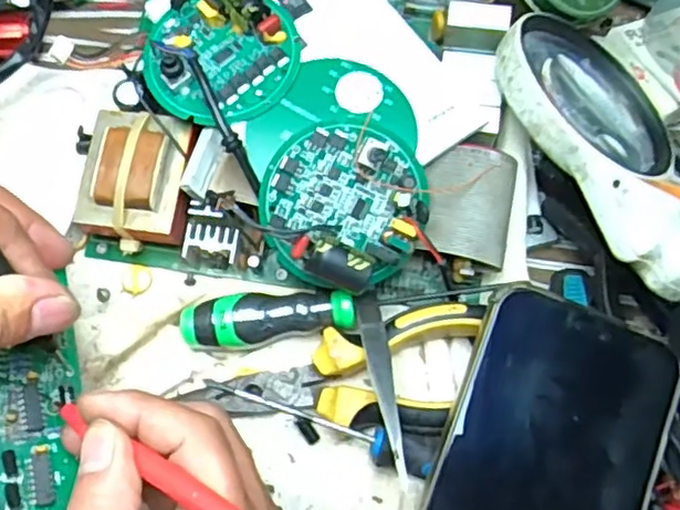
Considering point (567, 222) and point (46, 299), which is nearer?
point (46, 299)

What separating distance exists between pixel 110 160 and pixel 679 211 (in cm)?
23.8

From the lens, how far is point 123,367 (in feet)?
1.050

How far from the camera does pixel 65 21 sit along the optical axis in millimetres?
393

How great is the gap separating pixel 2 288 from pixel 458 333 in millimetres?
191

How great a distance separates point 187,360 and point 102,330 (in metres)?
0.042

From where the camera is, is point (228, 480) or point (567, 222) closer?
point (228, 480)

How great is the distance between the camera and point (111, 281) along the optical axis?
1.103 feet

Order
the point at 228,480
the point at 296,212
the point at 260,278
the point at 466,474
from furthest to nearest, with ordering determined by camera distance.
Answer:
the point at 260,278, the point at 296,212, the point at 466,474, the point at 228,480

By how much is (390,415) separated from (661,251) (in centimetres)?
12.2

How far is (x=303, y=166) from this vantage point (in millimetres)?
298

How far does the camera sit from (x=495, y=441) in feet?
0.907

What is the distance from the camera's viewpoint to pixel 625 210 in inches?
11.26

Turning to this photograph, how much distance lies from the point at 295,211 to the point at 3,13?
20.7 cm

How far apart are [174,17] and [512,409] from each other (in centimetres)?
22.9

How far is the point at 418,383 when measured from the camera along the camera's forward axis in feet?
1.046

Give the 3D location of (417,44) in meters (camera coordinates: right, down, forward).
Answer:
(0.036, -0.098, 0.333)

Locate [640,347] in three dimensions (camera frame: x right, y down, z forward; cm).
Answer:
(11.9, 3.7, 28.8)

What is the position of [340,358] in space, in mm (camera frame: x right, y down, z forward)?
(0, 44, 302)

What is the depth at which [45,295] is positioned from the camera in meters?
0.233

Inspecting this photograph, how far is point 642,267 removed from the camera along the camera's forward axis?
28.5 centimetres

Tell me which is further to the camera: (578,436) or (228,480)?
(578,436)

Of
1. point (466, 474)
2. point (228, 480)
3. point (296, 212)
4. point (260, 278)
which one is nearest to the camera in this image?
point (228, 480)
